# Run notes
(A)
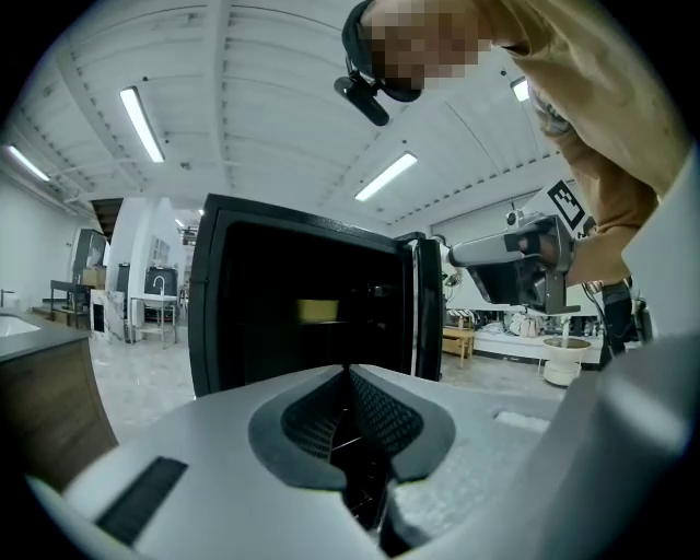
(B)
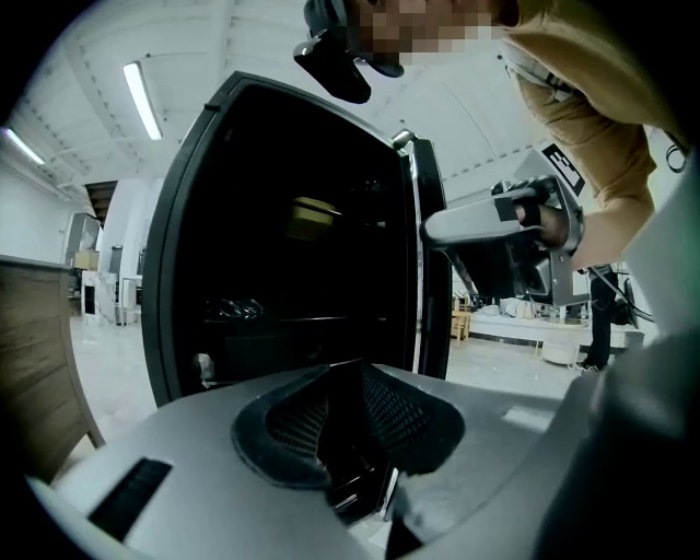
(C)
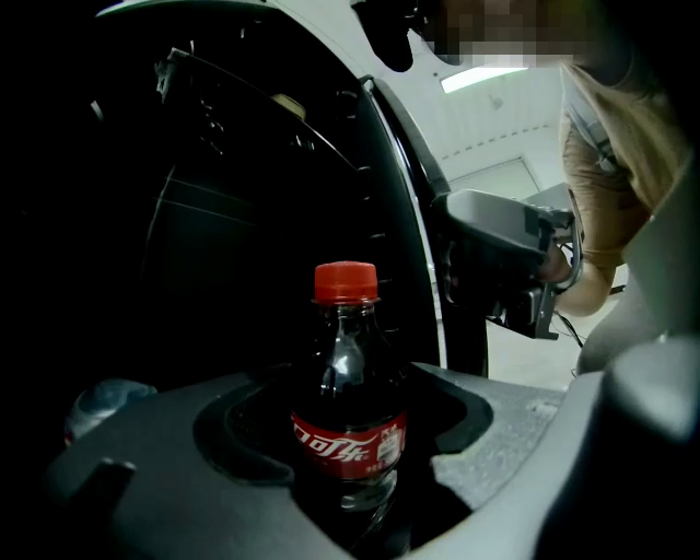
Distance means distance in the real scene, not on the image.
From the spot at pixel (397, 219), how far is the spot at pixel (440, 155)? 11.0 ft
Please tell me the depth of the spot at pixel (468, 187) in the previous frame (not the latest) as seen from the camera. 7.9 ft
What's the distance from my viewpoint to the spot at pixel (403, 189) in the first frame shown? 8.9 ft
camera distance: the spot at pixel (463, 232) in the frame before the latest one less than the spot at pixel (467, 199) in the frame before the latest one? Yes
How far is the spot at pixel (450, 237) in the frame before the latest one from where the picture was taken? 0.4 ft
